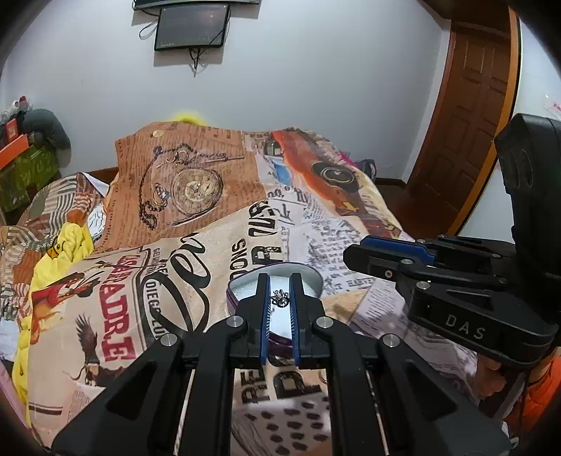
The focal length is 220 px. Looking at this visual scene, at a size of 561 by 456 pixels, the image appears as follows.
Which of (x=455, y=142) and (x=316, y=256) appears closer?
(x=316, y=256)

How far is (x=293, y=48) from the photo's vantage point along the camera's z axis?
100.7 cm

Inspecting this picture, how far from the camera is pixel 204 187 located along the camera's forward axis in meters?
0.49

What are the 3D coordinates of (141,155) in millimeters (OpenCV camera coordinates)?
(-353, -178, 440)

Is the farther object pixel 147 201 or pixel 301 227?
pixel 147 201

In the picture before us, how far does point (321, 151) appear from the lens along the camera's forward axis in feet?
2.31

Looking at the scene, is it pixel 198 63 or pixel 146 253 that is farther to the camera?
pixel 198 63

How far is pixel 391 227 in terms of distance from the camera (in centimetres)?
38.0

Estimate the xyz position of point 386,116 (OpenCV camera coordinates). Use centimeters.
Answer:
(89.8, -92.6, 150.7)

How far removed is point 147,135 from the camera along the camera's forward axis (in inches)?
18.17

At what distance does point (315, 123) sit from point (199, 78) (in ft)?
2.81

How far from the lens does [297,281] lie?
11.0cm

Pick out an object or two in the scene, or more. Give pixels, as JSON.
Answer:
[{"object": "small earring", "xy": [280, 298]}]

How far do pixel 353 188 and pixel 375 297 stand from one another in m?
0.45

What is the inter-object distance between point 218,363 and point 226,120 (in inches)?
55.40

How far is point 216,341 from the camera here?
0.219 ft

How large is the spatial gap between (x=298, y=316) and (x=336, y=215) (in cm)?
42.2

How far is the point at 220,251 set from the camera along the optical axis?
291mm
